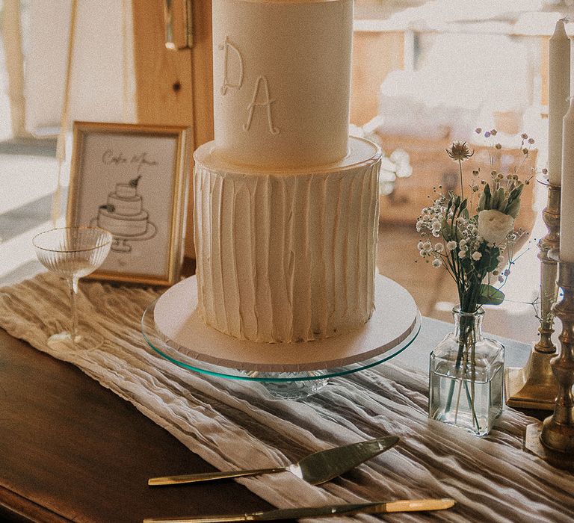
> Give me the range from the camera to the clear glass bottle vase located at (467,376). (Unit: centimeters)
The clear glass bottle vase located at (467,376) lies at roughly 138.8 cm from the camera.
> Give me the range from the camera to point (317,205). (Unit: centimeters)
Point (317,205) lies at roughly 136.2 cm from the camera.
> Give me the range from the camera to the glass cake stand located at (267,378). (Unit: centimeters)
The glass cake stand located at (267,378) lies at roughly 136.1 cm from the camera.
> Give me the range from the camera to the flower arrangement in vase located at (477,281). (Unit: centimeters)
The flower arrangement in vase located at (477,281) lies at roughly 136.2 cm from the camera.
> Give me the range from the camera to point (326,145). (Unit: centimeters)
Point (326,145) lies at roughly 138.2 cm from the camera.
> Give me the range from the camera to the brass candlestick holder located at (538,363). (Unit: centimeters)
The brass candlestick holder located at (538,363) lies at roughly 148.4 cm from the camera.
